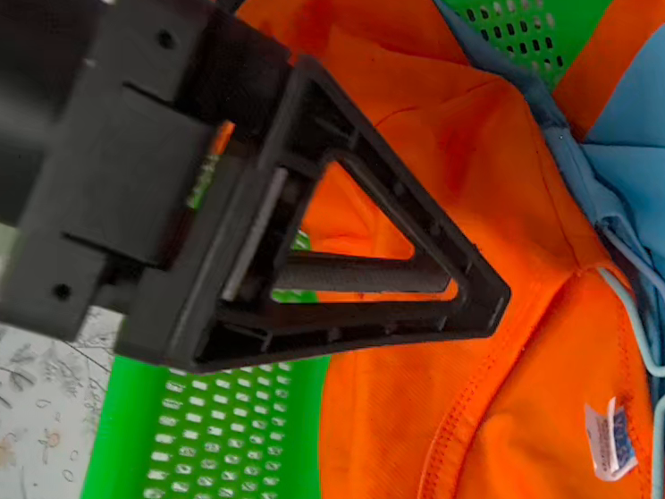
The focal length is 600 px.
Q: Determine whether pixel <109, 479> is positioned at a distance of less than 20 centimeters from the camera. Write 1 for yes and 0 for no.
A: 0
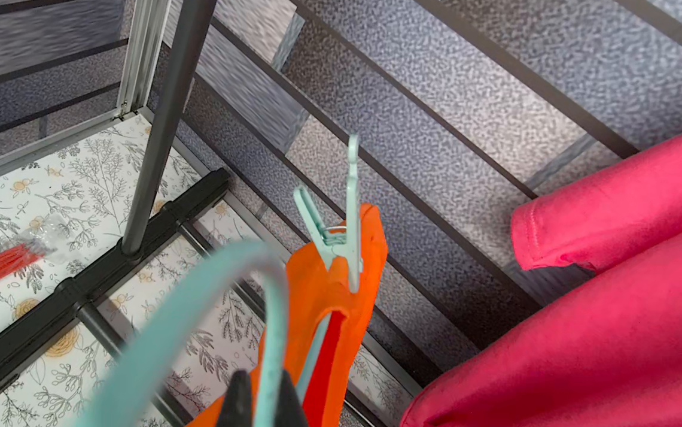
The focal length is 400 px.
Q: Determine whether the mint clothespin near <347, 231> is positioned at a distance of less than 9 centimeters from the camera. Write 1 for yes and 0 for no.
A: 0
